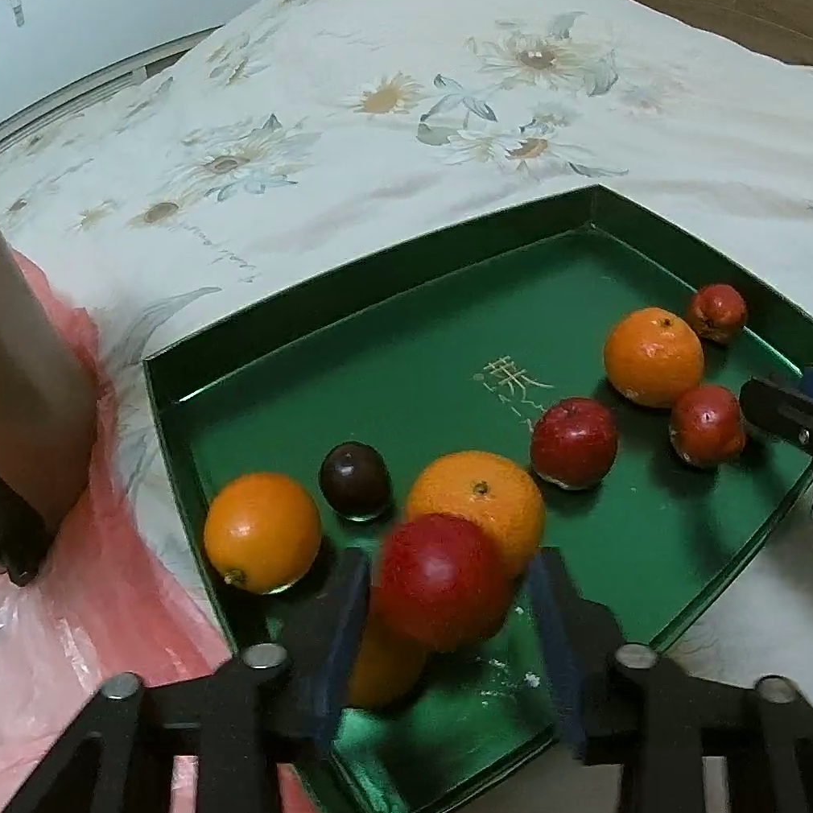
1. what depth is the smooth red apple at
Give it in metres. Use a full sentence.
The depth at the smooth red apple is 0.102 m.
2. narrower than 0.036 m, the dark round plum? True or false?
true
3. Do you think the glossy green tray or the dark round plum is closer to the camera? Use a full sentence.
Between the glossy green tray and the dark round plum, the one that comes first in depth is the dark round plum.
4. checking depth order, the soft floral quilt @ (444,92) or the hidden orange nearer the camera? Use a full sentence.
Comparing the soft floral quilt and the hidden orange, the smaller distance from the camera belongs to the hidden orange.
